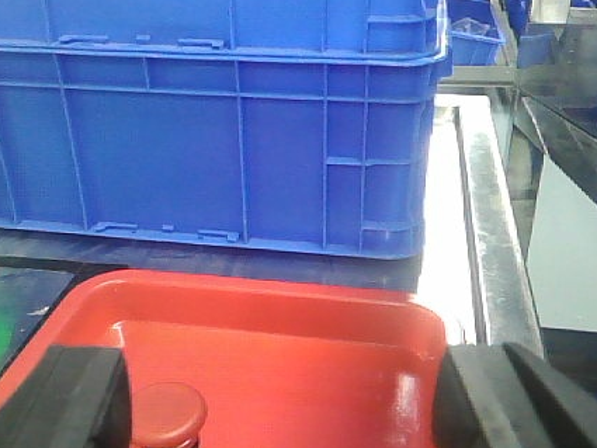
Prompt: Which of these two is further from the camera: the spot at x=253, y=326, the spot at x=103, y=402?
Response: The spot at x=253, y=326.

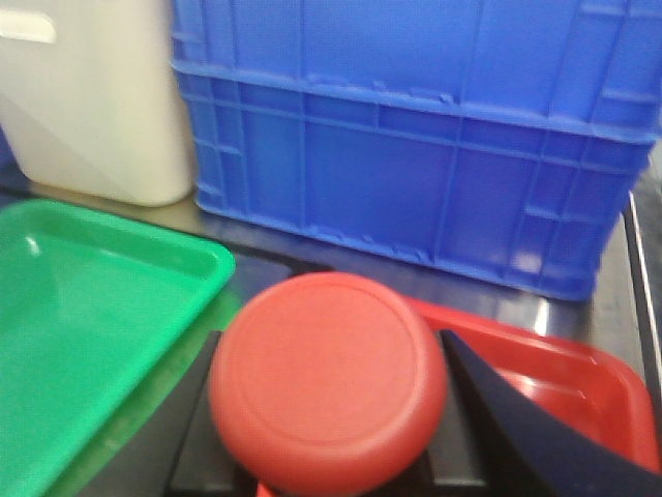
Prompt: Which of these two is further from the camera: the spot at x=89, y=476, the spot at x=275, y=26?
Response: The spot at x=275, y=26.

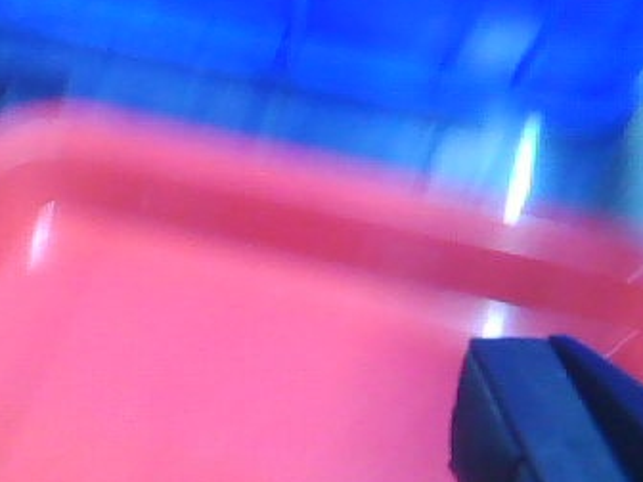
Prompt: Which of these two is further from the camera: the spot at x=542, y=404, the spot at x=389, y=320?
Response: The spot at x=389, y=320.

